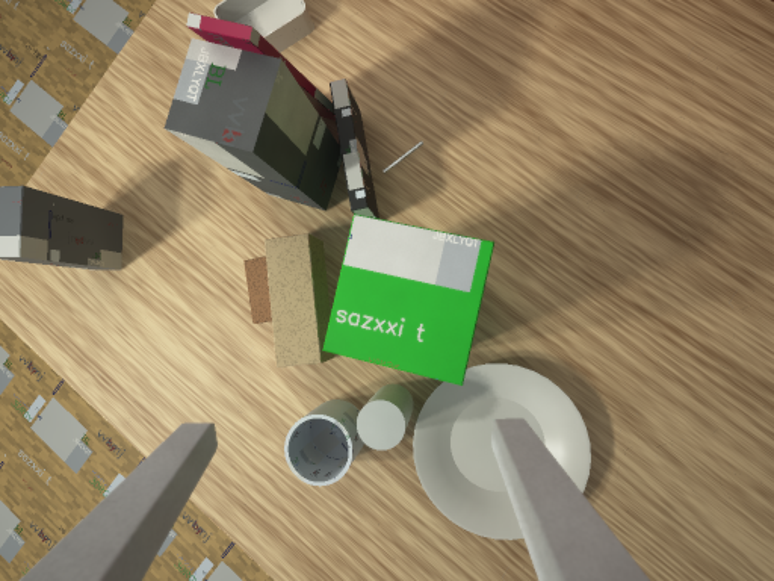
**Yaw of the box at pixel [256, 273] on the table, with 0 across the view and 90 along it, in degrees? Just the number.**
80

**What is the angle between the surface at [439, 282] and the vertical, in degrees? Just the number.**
90

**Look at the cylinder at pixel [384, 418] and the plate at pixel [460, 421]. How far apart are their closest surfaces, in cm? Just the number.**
0.6

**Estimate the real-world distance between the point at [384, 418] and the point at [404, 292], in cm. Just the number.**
14.1

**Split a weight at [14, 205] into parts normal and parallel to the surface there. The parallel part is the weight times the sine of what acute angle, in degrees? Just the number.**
2

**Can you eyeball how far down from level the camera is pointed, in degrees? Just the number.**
81

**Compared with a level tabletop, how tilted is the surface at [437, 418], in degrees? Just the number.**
31

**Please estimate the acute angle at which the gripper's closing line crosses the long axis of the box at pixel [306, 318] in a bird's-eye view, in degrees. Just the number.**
85

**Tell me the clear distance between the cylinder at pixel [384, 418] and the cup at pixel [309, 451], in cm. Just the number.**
1.2

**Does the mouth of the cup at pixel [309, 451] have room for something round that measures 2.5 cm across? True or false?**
True.

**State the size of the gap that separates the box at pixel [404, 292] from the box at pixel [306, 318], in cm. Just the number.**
4.3

